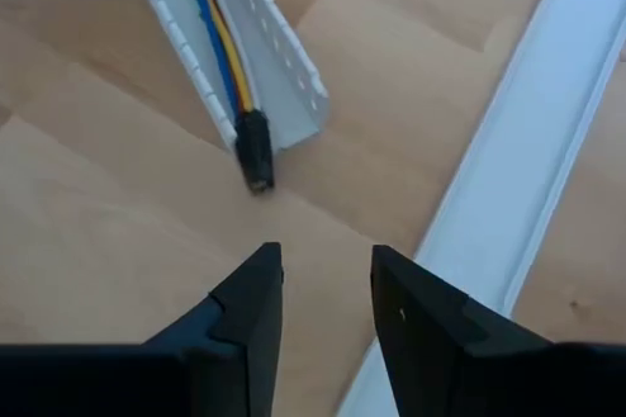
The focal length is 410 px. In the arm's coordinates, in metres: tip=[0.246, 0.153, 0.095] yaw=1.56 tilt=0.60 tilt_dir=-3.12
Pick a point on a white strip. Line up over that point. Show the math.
White strip: pixel (482, 240)
Where the gripper would land: (308, 275)
Offset right in the image: about 0.089 m
Offset up in the image: about 0.017 m
Image right, in the arm's axes = (cos(yaw), sin(yaw)) = (cos(1.56), sin(1.56)) = (0.011, 1.000)
Image up, in the arm's axes = (-sin(yaw), cos(yaw)) = (-1.000, 0.011)
Move = offset right * image right + offset up * image up = 0.089 * (0.011, 1.000) + 0.017 * (-1.000, 0.011) = (-0.016, 0.089) m
Target = tip + move = (0.246, 0.153) + (-0.016, 0.089) = (0.230, 0.242) m
Length of the move = sqrt((-0.016)^2 + 0.089^2) = 0.090 m
Lined up before the move (within 0.02 m)? 0.090 >= 0.02, so no
